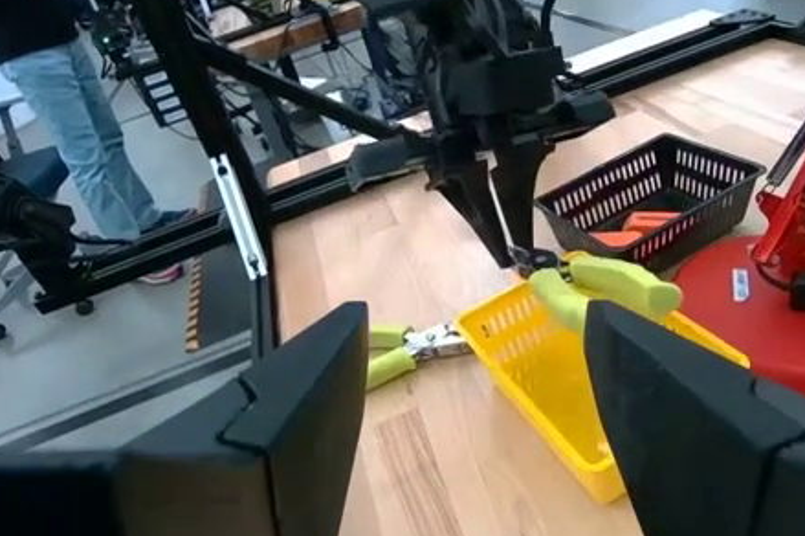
> What's the left-right and up-down distance between where the gripper is pointing and the yellow tray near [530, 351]? Reply in plain English.
Needs 64 millimetres to the right and 183 millimetres down to point at the yellow tray.
> fingertips to the pliers near [413, 346], forward component along the tool axis only? Tell me briefly.
Approx. 308 millimetres.
> how much to nudge the hand left or right for the pliers near [413, 346]
Tell me briefly.
It's 22 millimetres to the left.
> Along the gripper's forward direction, how far do the fingertips have left to the yellow tray? Tell me briefly.
280 millimetres.
